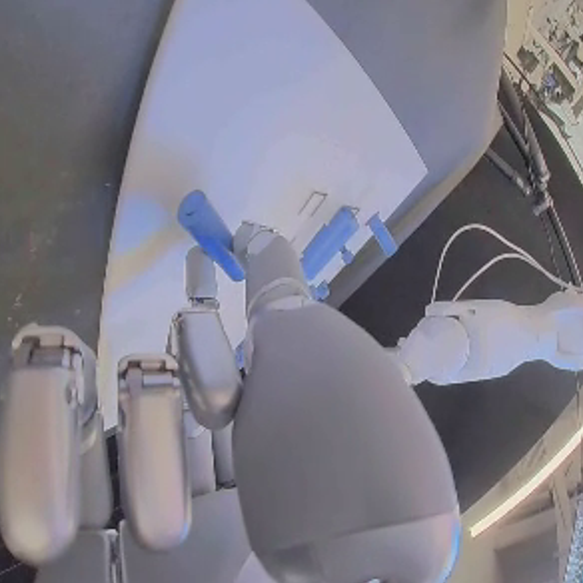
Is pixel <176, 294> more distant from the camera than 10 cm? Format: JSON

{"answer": true}

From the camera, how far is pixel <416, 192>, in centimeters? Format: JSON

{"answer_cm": 42.3}

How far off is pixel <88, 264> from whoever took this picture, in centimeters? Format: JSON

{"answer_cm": 11.1}

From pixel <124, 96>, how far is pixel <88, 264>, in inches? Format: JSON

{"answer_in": 2.8}

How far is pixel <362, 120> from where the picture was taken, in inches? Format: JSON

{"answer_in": 6.7}

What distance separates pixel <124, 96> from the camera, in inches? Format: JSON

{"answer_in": 2.9}

